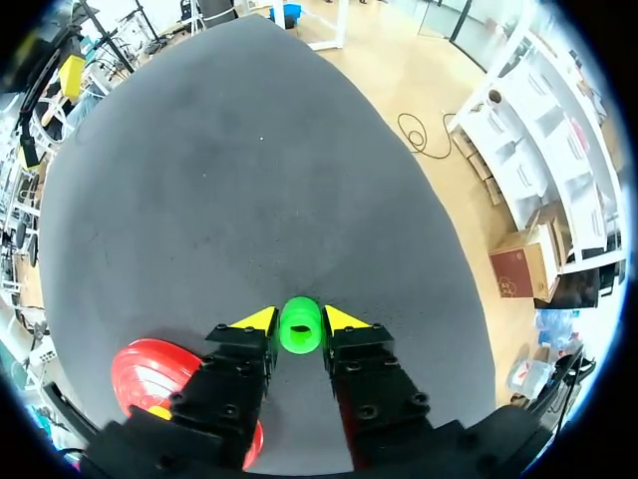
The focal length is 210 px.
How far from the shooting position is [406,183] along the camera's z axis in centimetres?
16.4

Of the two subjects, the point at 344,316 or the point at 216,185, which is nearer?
the point at 344,316

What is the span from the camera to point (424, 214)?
159 millimetres

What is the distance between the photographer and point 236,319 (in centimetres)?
14.8

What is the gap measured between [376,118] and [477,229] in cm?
115.6

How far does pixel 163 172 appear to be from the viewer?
0.17m

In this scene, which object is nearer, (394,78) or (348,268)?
(348,268)

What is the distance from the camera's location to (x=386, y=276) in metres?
0.15

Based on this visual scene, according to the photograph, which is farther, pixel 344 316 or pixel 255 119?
pixel 255 119

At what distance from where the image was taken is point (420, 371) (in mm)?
134

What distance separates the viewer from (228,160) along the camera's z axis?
172 mm

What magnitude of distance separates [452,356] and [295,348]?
0.502 feet

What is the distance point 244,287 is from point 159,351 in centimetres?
10.0

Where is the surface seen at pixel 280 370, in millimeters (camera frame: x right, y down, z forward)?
(-21, 108, 140)

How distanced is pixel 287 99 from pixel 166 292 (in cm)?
21.8

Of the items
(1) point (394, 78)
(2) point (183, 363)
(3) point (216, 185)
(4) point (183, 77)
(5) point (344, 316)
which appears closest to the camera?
(5) point (344, 316)

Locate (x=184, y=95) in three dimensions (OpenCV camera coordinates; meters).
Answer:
(-0.157, -0.177, 0.193)

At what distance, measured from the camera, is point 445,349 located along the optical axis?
0.14 metres

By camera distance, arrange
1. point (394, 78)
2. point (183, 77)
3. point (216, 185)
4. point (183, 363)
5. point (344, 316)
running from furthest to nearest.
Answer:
point (394, 78) → point (183, 77) → point (216, 185) → point (183, 363) → point (344, 316)

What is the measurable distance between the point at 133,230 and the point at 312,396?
230mm

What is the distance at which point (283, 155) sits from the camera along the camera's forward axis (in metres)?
0.17

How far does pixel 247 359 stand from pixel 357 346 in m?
0.04

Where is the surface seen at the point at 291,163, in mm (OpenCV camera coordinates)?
(-13, -58, 169)
